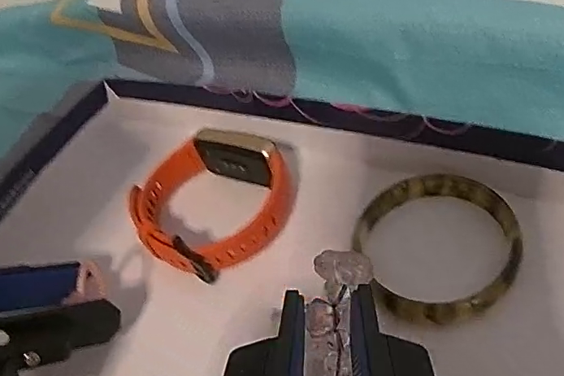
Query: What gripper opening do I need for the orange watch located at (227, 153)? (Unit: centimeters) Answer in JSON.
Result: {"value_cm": 6.5}
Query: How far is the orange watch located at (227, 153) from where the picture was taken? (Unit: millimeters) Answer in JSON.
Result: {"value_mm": 208}
